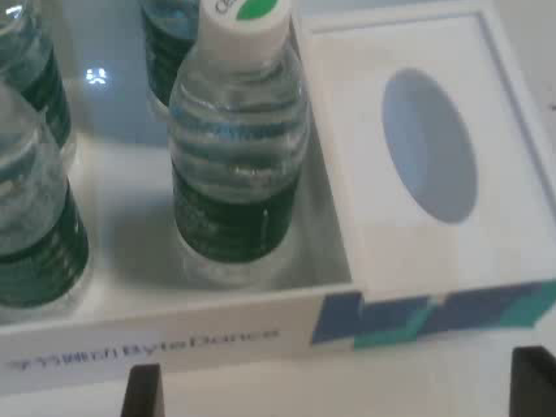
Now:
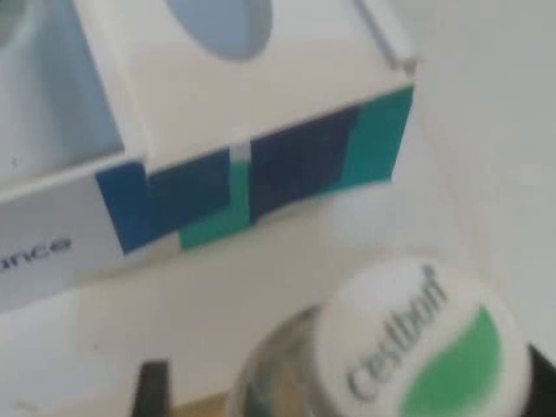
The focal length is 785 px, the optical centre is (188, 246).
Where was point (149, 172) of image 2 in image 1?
[366, 301]
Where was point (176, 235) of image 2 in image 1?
[353, 338]
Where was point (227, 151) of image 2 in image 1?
[427, 297]
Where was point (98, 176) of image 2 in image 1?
[327, 297]
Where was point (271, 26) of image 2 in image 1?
[476, 198]
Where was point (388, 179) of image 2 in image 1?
[531, 327]
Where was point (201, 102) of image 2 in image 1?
[413, 251]
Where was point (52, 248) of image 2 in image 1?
[264, 334]
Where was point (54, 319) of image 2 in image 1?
[240, 383]
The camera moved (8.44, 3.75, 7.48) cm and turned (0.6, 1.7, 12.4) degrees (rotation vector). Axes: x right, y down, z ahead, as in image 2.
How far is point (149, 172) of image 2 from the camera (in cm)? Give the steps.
Same point in image 1: (366, 301)
Lens distortion: small
Without the rotation = (366, 301) rotated by (-0.6, -1.7, -12.4) degrees = (350, 272)
Shift in x = 350 - 149 = 201 px
Pixels from centre = 350 - 188 = 162 px
Depth = (focal length · move right - pixels from centre · move ahead) / shift = (785 · 8.44 - 162 · 7.48) / 201 = (6625.4 - 1211.76) / 201 = 5413.64 / 201 = 26.9 cm
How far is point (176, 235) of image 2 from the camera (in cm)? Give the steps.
Same point in image 1: (353, 338)
Lens distortion: small
Without the rotation = (353, 338) rotated by (-0.6, -1.7, -12.4) degrees = (346, 311)
Shift in x = 346 - 176 = 170 px
Pixels from centre = 346 - 188 = 158 px
Depth = (focal length · move right - pixels from centre · move ahead) / shift = (785 · 8.44 - 158 · 7.48) / 170 = (6625.4 - 1181.84) / 170 = 5443.56 / 170 = 32.0 cm
